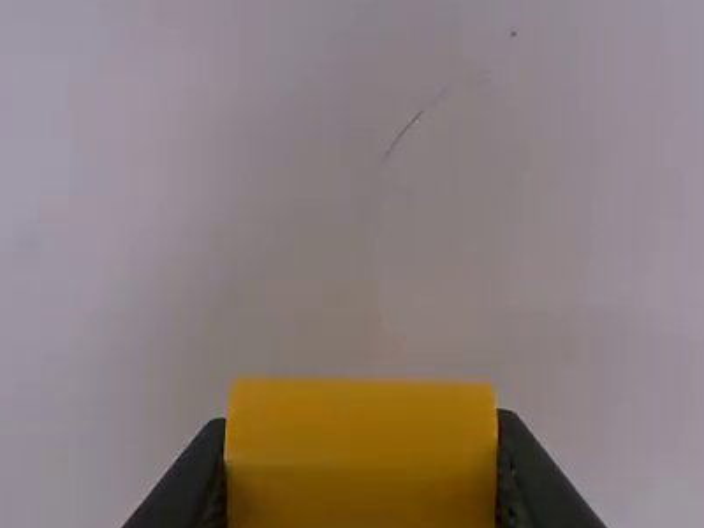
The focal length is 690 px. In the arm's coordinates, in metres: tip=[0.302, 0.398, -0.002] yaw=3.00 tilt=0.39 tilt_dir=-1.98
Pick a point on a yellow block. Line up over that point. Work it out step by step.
Yellow block: at (363, 483)
Where the gripper would land: (357, 456)
Offset right in the image ≈ -0.001 m
Offset up in the image ≈ 0.004 m
Image right, in the arm's axes = (cos(yaw), sin(yaw)) = (cos(3.00), sin(3.00)) = (-0.990, 0.141)
Image up, in the arm's axes = (-sin(yaw), cos(yaw)) = (-0.141, -0.990)
Move = offset right × image right + offset up × image up = -0.001 × (-0.990, 0.141) + 0.004 × (-0.141, -0.990) = (0.000, -0.004) m
Goal = tip + move = (0.302, 0.398) + (0.000, -0.004) = (0.302, 0.394) m
Distance to move = √(0.000² + (-0.004)²) = 0.004 m
Lined up before the move (within 0.02 m)? 0.004 < 0.02, so yes
